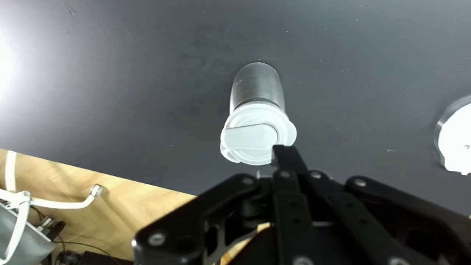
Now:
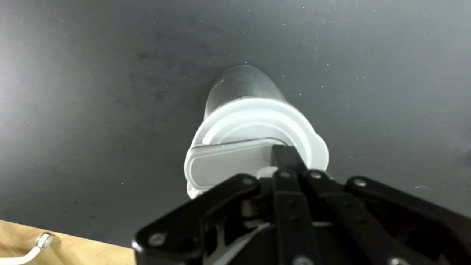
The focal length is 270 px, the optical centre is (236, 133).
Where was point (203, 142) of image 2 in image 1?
[230, 126]
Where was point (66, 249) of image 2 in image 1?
[113, 198]
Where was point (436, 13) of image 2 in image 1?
[405, 20]
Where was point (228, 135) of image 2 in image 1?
[245, 122]
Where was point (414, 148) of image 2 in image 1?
[387, 121]
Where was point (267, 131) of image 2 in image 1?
[266, 120]
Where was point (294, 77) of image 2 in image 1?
[295, 69]
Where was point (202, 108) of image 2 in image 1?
[228, 94]
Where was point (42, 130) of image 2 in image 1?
[116, 108]
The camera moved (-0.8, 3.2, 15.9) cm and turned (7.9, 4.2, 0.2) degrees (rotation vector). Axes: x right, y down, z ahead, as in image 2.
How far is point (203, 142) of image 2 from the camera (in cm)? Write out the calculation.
Match in image 1: (230, 126)
Lens distortion: small
Corrected for the turn = (230, 126) rotated by (-7.9, -4.2, -0.2) degrees = (210, 163)
Shift in y = 163 - 142 = 21 px
Pixels from centre = 163 - 133 = 30 px
Depth = (focal length * move down - pixels from centre * move ahead) / shift = (270 * 3.2 - 30 * 15.9) / 21 = (864 - 477) / 21 = 387 / 21 = 18.4 cm
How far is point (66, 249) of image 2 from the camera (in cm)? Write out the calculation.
Match in image 1: (113, 198)
Lens distortion: small
Corrected for the turn = (113, 198) rotated by (-7.9, -4.2, -0.2) degrees = (82, 243)
Shift in x = 82 - 66 = 16 px
Pixels from centre = 82 - 236 = -154 px
Depth = (focal length * move right - pixels from centre * move ahead) / shift = (270 * (-0.8) - (-154) * 15.9) / 16 = (-216 - (-2448.6)) / 16 = 2232.6 / 16 = 139.5 cm
